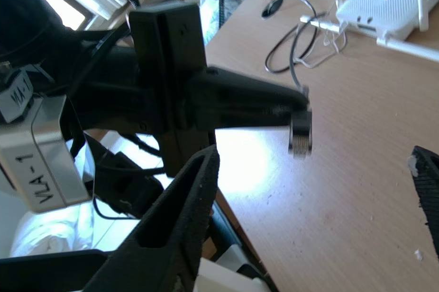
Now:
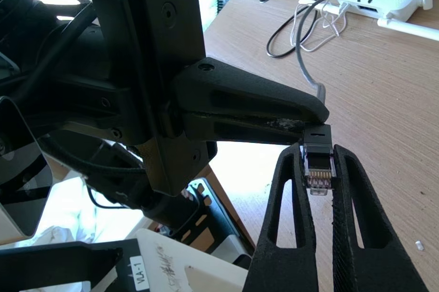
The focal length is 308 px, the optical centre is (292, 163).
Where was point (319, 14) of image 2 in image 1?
[319, 32]
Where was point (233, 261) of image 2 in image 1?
[237, 270]
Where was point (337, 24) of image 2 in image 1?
[337, 42]
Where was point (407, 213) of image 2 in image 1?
[407, 224]
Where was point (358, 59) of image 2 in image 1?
[357, 76]
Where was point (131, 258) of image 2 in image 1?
hidden
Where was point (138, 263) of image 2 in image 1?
hidden
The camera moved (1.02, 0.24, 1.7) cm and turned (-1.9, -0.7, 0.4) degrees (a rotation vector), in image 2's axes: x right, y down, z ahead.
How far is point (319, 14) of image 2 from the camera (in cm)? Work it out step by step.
Same point in image 1: (319, 32)
Lens distortion: small
Corrected for the turn = (319, 32) rotated by (1.9, 0.7, -0.4) degrees = (322, 19)
Parallax in y = 19 - 14 = 5 px, too small to triangulate
Depth ≈ 69.4 cm
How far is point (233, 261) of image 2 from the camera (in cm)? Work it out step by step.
Same point in image 1: (237, 270)
Lens distortion: small
Corrected for the turn = (237, 270) rotated by (1.9, 0.7, -0.4) degrees = (242, 259)
Parallax in x = 242 - 233 = 9 px, too small to triangulate
Depth ≈ 54.9 cm
